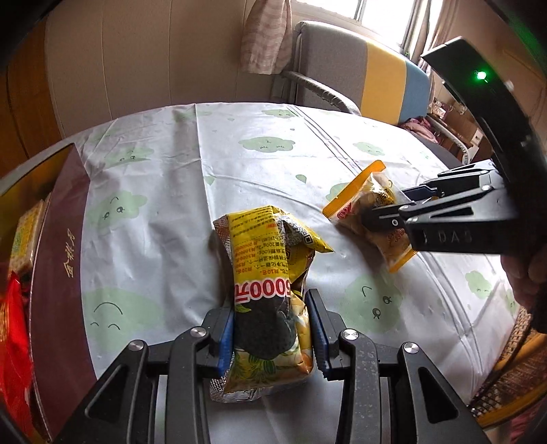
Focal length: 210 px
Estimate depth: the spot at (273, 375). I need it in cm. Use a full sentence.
Seen from the camera, the spot at (273, 375) lies at a depth of 8cm.
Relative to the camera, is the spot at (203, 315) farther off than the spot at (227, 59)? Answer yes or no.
no
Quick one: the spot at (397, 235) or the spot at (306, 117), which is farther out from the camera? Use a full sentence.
Between the spot at (306, 117) and the spot at (397, 235), the more distant from the lens is the spot at (306, 117).
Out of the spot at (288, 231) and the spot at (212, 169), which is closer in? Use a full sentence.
The nearer to the camera, of the spot at (288, 231) and the spot at (212, 169), is the spot at (288, 231).
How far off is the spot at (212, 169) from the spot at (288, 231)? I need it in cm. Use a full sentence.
The straight-line distance between the spot at (288, 231) and the spot at (212, 169) is 13cm.
